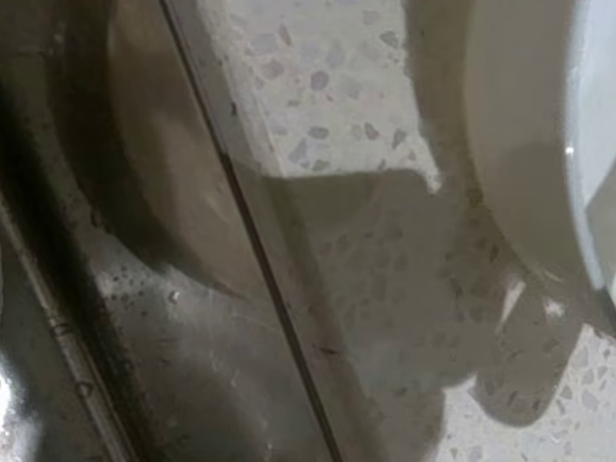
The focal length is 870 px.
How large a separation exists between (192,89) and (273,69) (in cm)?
1.5

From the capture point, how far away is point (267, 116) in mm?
154

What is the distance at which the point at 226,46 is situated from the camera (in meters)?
0.151

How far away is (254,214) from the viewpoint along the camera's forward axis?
16.0cm

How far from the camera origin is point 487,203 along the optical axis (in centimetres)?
17.1

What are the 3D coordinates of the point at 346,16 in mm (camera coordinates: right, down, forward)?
(6, -37, 159)

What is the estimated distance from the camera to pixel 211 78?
154 mm

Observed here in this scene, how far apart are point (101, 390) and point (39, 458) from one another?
0.039 m

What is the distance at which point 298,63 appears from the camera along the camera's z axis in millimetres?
156

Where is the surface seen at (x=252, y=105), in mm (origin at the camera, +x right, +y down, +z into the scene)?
(-10, -22, 153)

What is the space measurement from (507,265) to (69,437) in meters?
0.238

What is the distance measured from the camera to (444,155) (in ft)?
0.551

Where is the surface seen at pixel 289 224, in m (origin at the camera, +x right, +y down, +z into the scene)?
(-0.004, -0.001, 0.158)

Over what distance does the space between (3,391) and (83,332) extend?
42 mm

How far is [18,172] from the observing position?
1.080ft

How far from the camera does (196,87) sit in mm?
157
